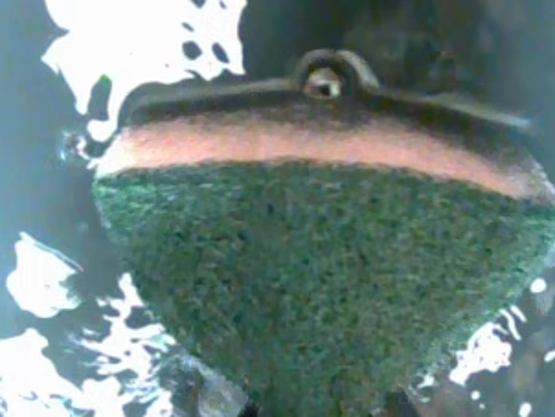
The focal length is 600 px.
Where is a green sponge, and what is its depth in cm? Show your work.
Location: (328, 280)
Edges: (216, 83), (457, 348)
Span in the image = √((457 − 216)² + (348 − 83)²) = 358 px
Physical span ≈ 4.9 cm
Distance = focal length × physical span ÷ span in the image = 600 × 4.9 ÷ 358 = 8.2 cm
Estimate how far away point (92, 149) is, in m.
0.088
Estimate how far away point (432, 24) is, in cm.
8.1
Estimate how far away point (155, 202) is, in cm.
7.8
